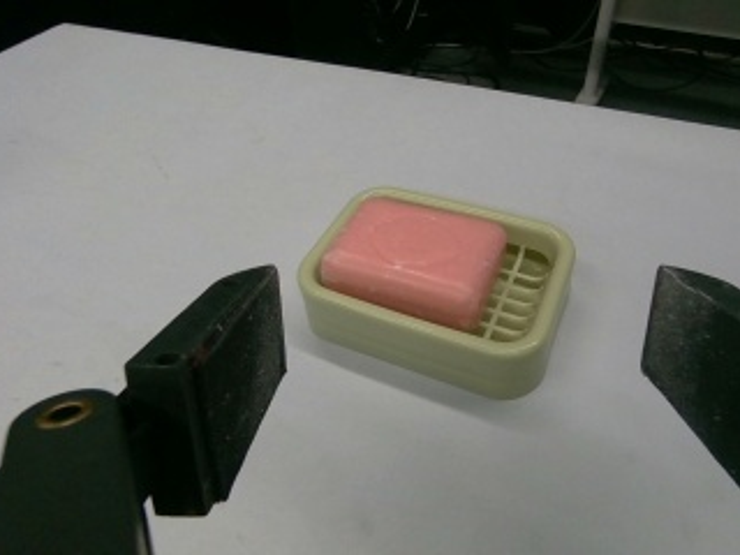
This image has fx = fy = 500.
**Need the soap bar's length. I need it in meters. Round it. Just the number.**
0.08

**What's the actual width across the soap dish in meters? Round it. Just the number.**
0.12

